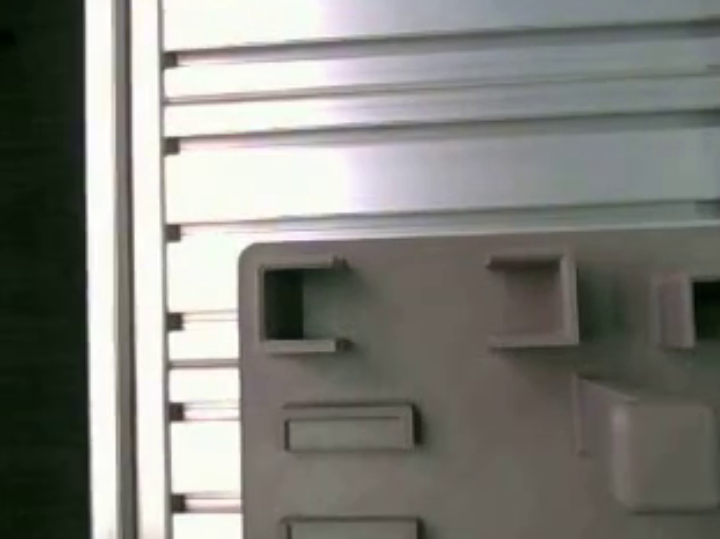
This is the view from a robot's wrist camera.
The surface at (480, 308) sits 0.389 m from the camera.
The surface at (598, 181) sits 0.394 m from the camera.
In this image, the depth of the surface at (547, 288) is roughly 0.382 m.
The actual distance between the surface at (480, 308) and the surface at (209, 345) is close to 0.120 m.
